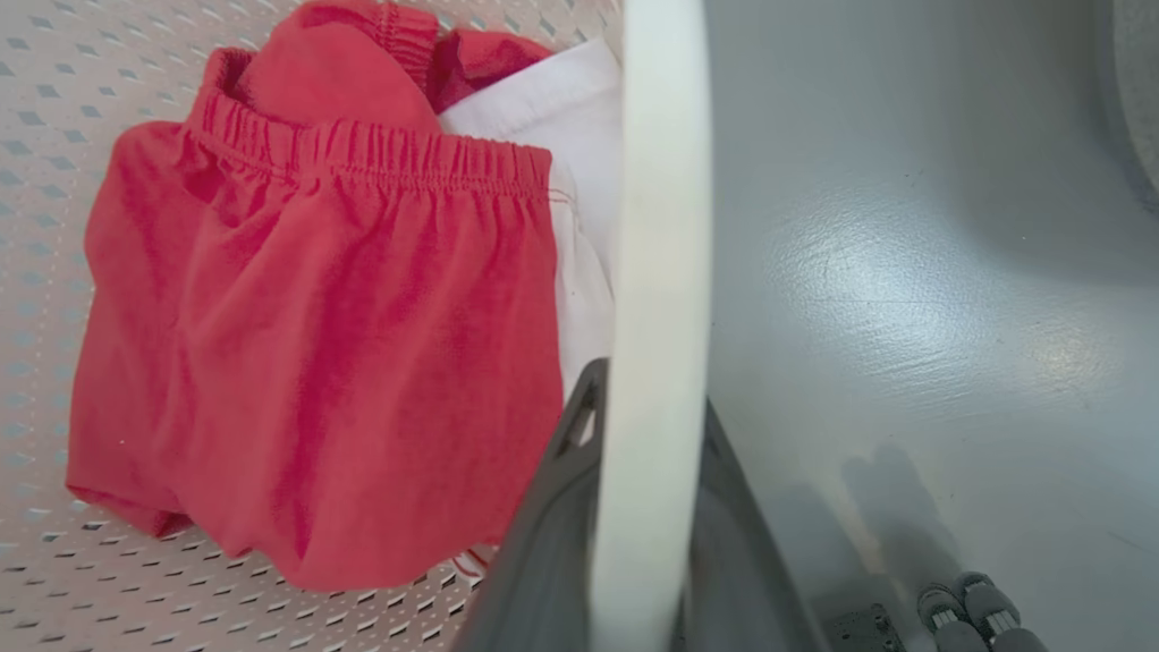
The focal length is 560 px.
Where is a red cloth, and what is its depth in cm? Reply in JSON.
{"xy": [315, 395], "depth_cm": 16.1}
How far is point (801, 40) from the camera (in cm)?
30.7
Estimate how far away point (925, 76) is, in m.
0.291
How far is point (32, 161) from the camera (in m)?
0.197
